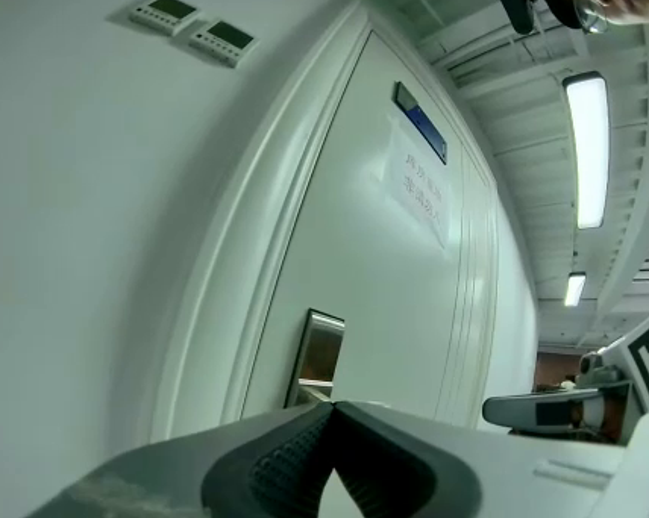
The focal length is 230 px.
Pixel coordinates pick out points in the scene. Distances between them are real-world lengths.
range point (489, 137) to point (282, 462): 1732 mm
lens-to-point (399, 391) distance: 434 mm
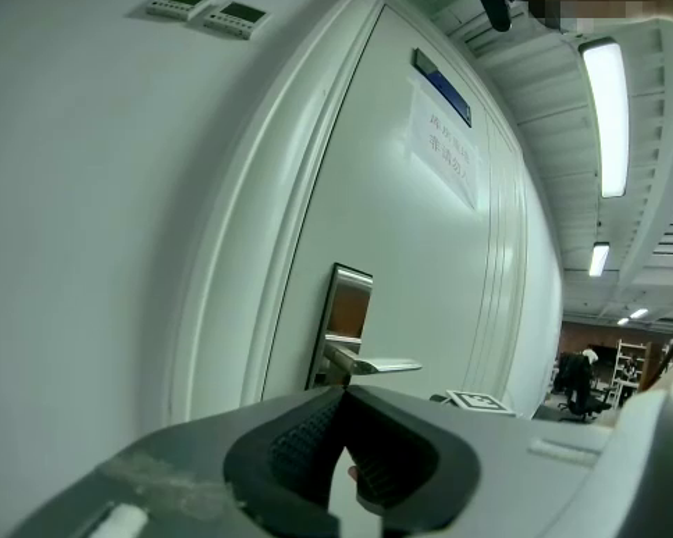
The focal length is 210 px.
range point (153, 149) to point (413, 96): 515 mm
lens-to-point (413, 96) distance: 396 mm
